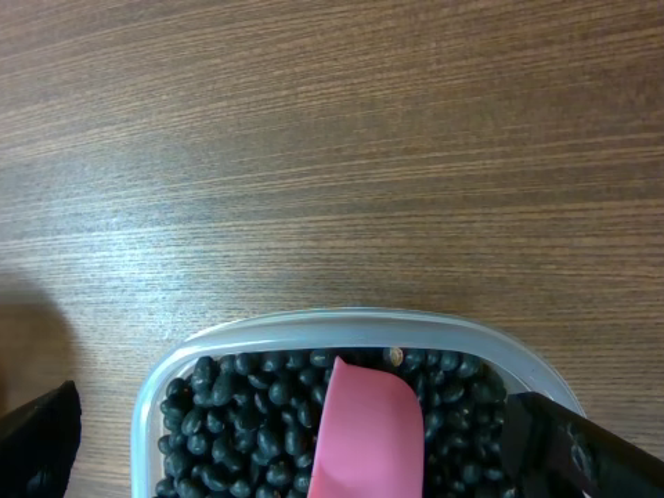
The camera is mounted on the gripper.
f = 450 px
The side-to-side move that centers the gripper on the bowl at 350,327 is 2 cm right.
